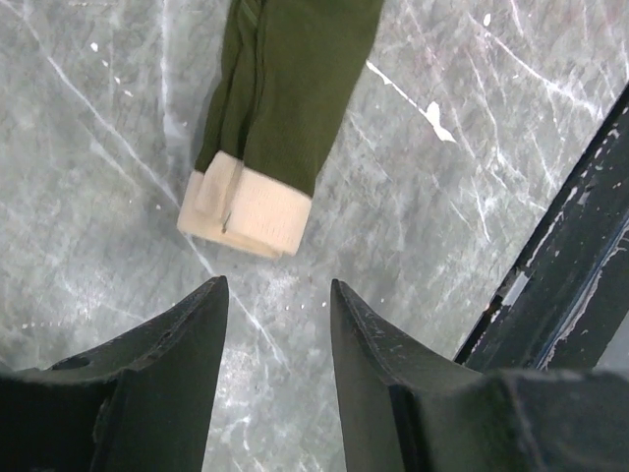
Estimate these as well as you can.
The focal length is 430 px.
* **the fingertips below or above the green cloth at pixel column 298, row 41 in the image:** below
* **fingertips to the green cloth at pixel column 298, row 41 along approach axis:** 6.7 inches
